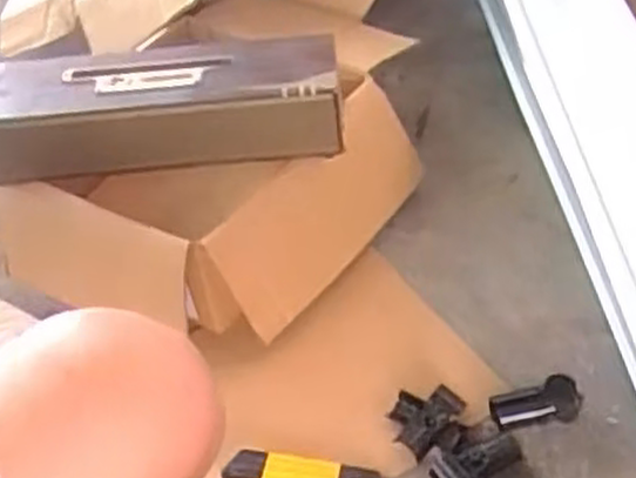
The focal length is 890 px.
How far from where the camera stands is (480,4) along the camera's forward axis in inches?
51.51

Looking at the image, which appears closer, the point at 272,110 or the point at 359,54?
the point at 272,110

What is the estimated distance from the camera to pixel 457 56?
4.282ft

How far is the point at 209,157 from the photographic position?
917mm

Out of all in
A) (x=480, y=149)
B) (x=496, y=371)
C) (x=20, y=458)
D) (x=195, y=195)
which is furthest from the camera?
(x=480, y=149)

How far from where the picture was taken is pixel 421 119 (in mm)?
1131

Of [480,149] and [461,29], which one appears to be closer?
[480,149]

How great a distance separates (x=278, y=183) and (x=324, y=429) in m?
0.250

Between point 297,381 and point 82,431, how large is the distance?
0.505m

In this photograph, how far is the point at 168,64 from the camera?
3.013 ft

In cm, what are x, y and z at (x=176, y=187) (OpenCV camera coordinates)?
(-15.0, -5.5, 94.8)

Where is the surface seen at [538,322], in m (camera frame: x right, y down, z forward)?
(0.227, 0.086, 0.911)

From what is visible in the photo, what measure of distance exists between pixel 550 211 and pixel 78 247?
0.540 metres

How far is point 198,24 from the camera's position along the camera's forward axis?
117.4cm

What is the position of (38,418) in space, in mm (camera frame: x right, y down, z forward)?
(-121, 77, 393)

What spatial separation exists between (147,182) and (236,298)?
158mm

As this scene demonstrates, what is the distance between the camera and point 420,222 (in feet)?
3.321

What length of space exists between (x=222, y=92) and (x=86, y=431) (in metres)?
0.540

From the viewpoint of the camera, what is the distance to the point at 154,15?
1.171 m

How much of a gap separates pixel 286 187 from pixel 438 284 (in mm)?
191

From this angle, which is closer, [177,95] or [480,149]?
[177,95]

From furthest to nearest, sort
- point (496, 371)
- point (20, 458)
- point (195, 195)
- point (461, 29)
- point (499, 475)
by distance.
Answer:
point (461, 29), point (195, 195), point (496, 371), point (499, 475), point (20, 458)

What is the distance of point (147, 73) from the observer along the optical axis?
91.1cm
